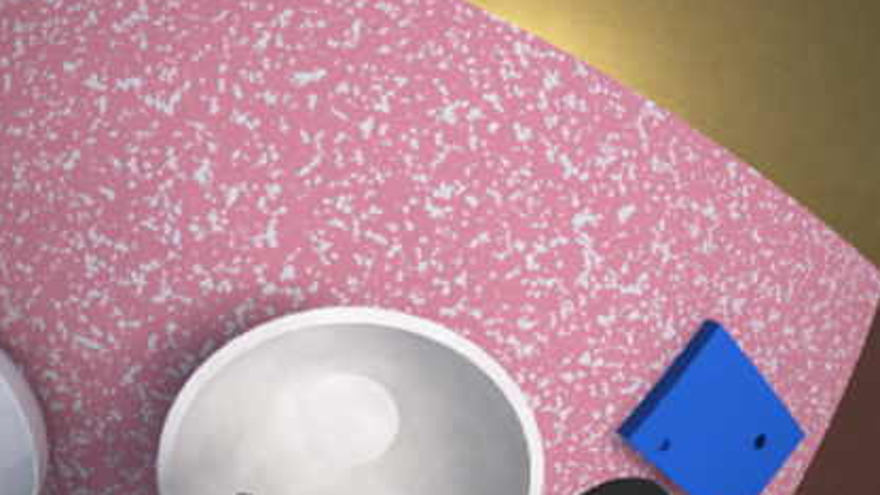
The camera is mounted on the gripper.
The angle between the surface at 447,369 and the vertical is 30 degrees.
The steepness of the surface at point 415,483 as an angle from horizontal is 50 degrees.
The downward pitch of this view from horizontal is 78 degrees.
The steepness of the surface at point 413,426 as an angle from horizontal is 47 degrees.
